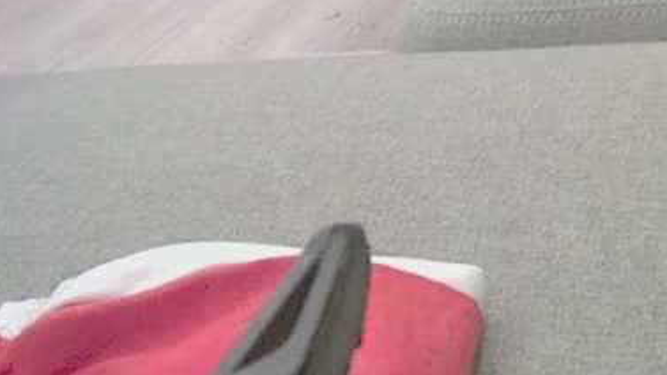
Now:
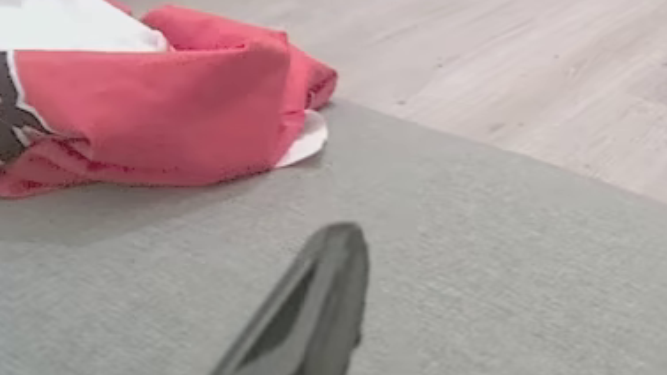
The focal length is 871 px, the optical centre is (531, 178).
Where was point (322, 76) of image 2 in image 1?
out of view
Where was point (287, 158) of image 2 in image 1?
out of view
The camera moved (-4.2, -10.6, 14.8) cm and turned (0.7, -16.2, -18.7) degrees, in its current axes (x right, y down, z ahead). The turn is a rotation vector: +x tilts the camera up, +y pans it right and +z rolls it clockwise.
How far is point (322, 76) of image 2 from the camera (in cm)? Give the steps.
Match in image 1: out of view, so can't triangulate
Estimated depth ≈ 50.0 cm
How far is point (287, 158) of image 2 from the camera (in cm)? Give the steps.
Match in image 1: out of view, so can't triangulate
Estimated depth ≈ 42.0 cm
